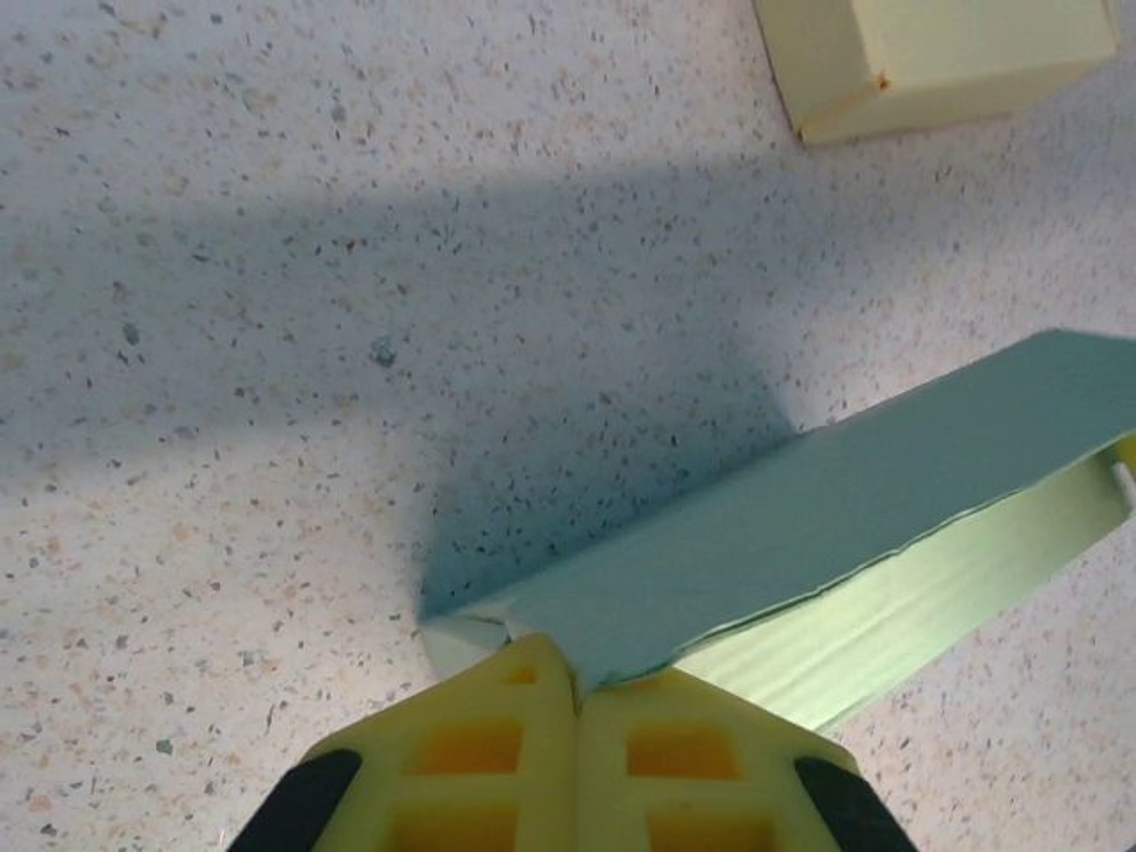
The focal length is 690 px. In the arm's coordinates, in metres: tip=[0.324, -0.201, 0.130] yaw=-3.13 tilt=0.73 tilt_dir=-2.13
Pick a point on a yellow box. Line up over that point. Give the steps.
Yellow box: at (923, 63)
Spot straight below the gripper: (403, 587)
Gap right in the picture ≈ 0.165 m
Gap up in the picture ≈ 0.180 m
Picture right, in the arm's axes = (cos(yaw), sin(yaw)) = (cos(-3.13), sin(-3.13)) = (-1.000, -0.012)
Picture up, in the arm's axes = (-sin(yaw), cos(yaw)) = (0.012, -1.000)
Move = gap right × picture right + gap up × picture up = 0.165 × (-1.000, -0.012) + 0.180 × (0.012, -1.000) = (-0.163, -0.182) m
Target = tip + move = (0.324, -0.201) + (-0.163, -0.182) = (0.161, -0.383) m
Distance to move = √((-0.163)² + (-0.182)²) = 0.244 m
Lined up to begin with (within 0.02 m)? 0.244 ≥ 0.02, so no
